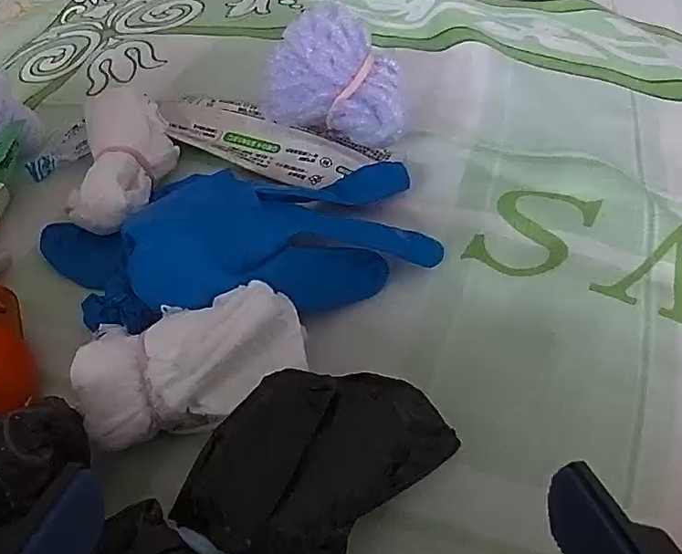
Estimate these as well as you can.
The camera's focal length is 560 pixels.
> What's the camera's distance to the black bag @ <252, 537>? A rough figure will do.
13cm.
> Which of the two, the spot at <525, 218> or the spot at <600, 518>, is further from the camera?
The spot at <525, 218>.
